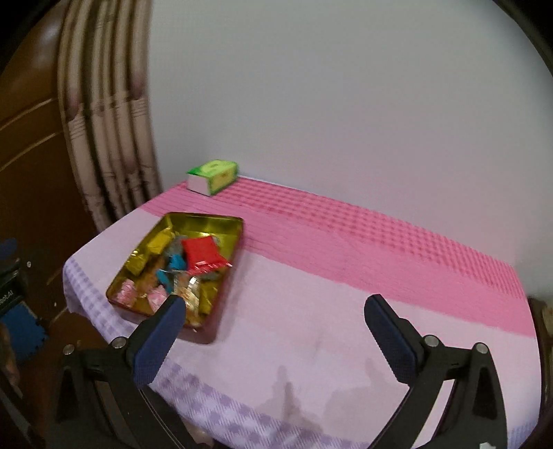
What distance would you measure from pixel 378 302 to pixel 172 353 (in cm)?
26.7

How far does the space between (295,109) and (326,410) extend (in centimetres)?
62.5

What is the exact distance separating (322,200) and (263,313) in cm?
37.9

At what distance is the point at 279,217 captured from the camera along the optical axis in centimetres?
49.8

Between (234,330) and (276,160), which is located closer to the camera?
(234,330)

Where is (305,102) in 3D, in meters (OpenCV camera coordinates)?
(0.076, -0.343, 0.472)

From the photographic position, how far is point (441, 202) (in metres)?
0.437

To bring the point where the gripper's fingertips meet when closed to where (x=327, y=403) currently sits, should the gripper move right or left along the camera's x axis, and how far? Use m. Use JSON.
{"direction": "right", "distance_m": 0.061}

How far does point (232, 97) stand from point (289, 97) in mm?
187

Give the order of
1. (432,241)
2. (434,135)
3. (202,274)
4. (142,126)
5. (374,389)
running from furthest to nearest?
(142,126)
(432,241)
(434,135)
(202,274)
(374,389)

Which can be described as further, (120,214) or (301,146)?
(120,214)

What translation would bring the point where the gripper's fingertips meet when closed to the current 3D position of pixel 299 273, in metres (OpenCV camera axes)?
(0.039, 0.032, 0.233)

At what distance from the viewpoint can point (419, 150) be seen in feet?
1.326

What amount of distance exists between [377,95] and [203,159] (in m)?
0.620

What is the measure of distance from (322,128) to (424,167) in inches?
11.10

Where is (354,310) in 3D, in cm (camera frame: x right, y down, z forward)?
(12.3, 12.0, 30.1)

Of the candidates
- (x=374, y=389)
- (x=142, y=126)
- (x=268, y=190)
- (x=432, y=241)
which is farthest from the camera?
(x=142, y=126)

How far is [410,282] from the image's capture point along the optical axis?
34.5 centimetres

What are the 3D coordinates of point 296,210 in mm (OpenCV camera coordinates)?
(50, -58, 523)

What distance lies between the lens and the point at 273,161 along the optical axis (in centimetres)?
61.2

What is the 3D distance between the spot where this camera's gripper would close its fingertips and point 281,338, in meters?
0.172

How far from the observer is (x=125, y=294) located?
0.257 meters

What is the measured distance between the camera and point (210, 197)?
0.564 m

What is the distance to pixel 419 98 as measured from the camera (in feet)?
1.102

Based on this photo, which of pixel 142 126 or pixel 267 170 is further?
pixel 142 126

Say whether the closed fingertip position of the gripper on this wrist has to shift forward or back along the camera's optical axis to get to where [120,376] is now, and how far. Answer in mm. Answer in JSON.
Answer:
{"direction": "back", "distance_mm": 86}

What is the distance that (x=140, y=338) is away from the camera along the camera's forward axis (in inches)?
2.52
